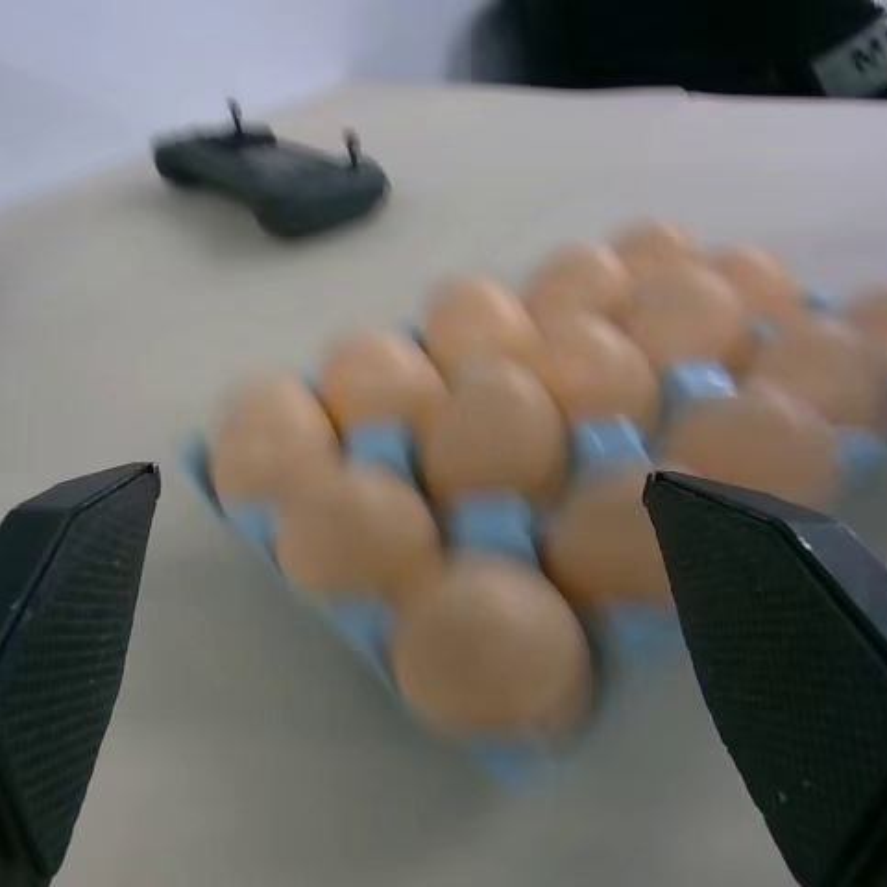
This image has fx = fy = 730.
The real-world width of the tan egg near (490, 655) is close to 4.0 cm.
